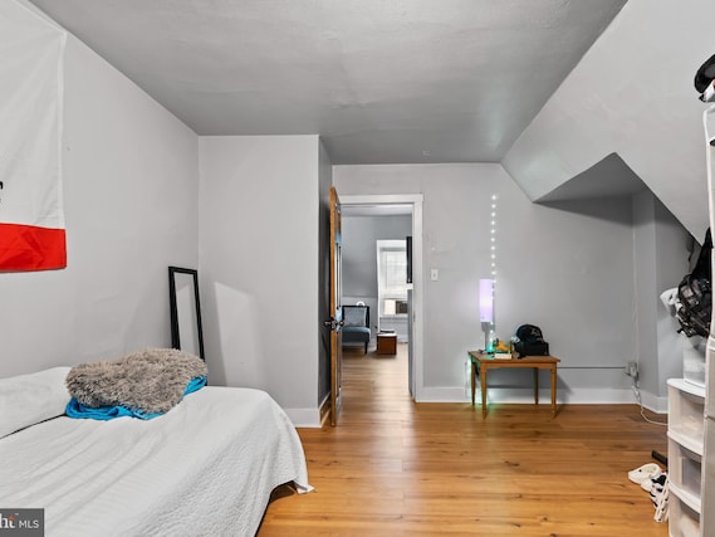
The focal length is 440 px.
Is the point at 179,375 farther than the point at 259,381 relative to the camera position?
No

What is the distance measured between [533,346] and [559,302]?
0.63m

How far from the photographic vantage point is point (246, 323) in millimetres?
3664

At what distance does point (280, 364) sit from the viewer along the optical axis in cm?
365

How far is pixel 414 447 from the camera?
3145 mm

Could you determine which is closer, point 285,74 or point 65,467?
point 65,467

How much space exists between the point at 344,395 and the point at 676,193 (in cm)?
346

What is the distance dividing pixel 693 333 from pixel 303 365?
262cm

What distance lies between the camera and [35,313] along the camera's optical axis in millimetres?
1949

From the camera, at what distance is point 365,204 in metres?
4.55

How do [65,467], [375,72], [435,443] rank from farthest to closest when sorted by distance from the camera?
[435,443]
[375,72]
[65,467]

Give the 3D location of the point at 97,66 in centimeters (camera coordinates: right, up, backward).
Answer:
(-140, 109, -237)

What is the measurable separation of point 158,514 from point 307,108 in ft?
8.58

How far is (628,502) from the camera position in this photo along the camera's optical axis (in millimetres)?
2343

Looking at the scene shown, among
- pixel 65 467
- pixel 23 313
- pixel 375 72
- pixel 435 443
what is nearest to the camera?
pixel 65 467

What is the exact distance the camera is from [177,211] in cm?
332

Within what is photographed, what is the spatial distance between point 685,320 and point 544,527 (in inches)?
51.1

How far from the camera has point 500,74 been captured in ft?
8.45

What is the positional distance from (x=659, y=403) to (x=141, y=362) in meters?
4.21

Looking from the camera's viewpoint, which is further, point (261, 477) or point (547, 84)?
point (547, 84)

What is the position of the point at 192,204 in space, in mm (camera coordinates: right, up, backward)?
(-1344, 523, -3600)

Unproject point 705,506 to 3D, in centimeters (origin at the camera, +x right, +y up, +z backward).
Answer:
(116, -79, -146)

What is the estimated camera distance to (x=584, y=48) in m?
2.25
